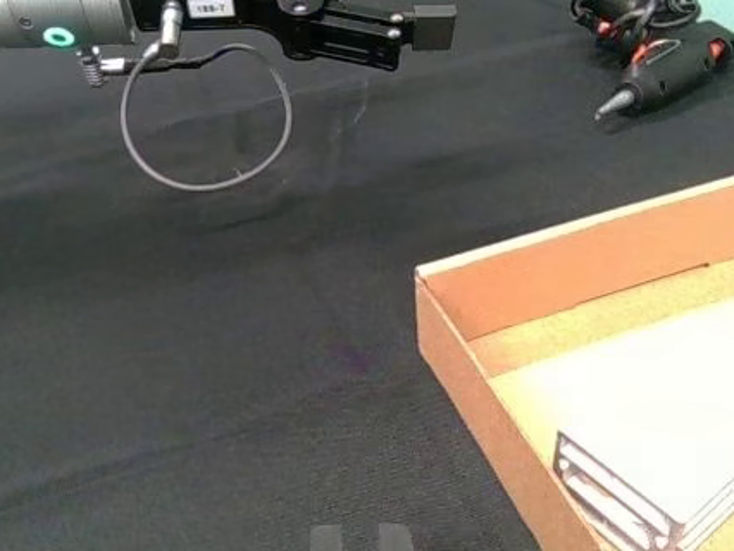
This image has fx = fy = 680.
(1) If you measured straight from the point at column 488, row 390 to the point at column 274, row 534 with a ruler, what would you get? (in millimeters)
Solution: ~82 millimeters
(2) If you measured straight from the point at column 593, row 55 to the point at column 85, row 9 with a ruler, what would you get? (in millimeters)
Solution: ~342 millimeters
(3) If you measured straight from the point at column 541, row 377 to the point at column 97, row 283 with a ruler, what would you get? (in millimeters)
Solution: ~211 millimeters
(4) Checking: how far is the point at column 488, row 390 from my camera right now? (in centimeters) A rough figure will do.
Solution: ~21 centimeters
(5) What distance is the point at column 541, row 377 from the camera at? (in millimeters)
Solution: ~257 millimeters
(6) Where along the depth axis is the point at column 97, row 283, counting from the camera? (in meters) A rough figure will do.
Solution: ~0.32 meters
